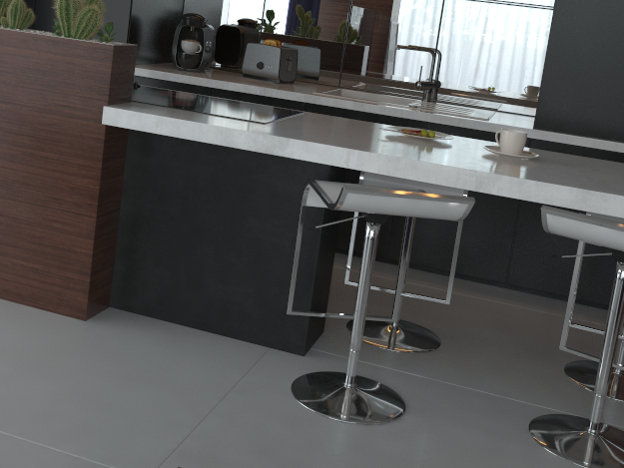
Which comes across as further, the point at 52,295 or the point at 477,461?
the point at 52,295

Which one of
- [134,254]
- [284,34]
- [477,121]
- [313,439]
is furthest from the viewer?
[284,34]

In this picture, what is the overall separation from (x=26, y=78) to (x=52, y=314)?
32.7 inches

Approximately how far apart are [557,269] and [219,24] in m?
2.30

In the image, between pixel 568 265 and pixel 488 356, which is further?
pixel 568 265

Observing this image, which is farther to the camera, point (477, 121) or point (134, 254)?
point (477, 121)

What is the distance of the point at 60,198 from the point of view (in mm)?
2995

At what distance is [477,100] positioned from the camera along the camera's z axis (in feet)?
15.5

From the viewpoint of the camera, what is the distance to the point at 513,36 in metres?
4.60

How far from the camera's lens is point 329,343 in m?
3.22

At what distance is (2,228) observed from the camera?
3.08 meters

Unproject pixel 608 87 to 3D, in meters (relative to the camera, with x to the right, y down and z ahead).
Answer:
(1.29, -0.64, 3.90)

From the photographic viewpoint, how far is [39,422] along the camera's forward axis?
2347 mm

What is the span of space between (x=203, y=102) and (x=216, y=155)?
388 millimetres

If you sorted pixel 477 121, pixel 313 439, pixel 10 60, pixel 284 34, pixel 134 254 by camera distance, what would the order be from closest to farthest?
pixel 313 439 < pixel 10 60 < pixel 134 254 < pixel 477 121 < pixel 284 34

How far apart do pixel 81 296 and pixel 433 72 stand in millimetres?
2481

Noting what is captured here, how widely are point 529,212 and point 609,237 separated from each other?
1.70 metres

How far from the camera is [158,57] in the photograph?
4.84 m

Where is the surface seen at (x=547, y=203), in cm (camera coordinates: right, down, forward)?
(66, -9, 255)

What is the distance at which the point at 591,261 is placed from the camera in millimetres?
4081

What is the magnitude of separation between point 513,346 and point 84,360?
1.64m

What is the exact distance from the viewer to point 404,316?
11.9ft

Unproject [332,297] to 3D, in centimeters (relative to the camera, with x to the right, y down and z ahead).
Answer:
(8, 26, 373)
